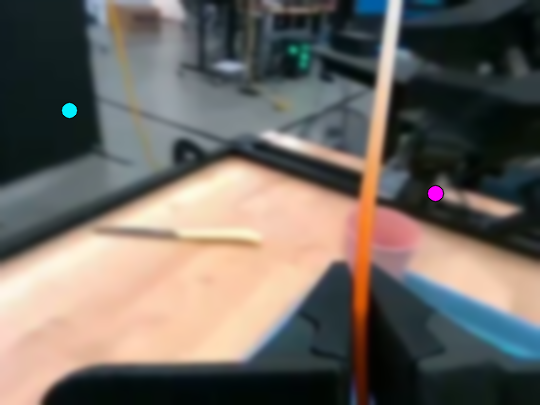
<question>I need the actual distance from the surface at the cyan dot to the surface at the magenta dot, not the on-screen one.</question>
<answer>240 centimetres.</answer>
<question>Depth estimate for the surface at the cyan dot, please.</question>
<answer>249 centimetres.</answer>
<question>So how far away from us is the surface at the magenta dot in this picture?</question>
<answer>68 centimetres.</answer>
